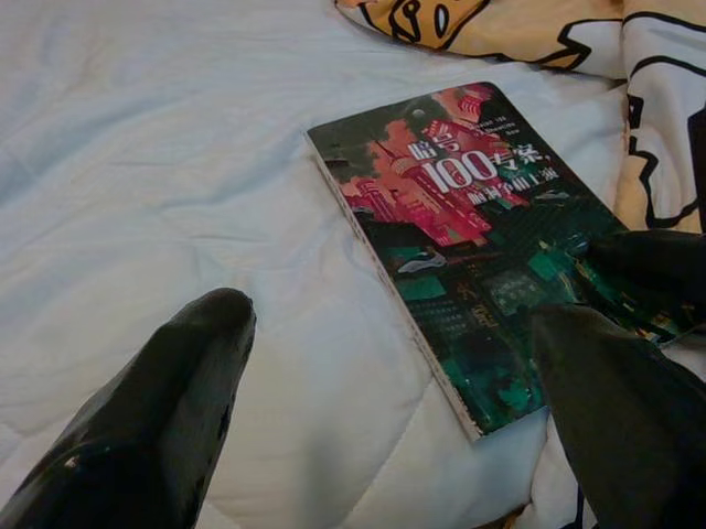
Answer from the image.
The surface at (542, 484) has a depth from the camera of 20 centimeters.
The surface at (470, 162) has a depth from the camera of 27 centimeters.
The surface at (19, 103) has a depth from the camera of 31 centimeters.
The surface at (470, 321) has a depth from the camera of 21 centimeters.
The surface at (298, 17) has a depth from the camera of 40 centimeters.
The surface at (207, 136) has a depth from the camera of 29 centimeters.
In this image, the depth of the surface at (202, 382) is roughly 7 centimeters.
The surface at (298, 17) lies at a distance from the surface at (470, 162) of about 24 centimeters.
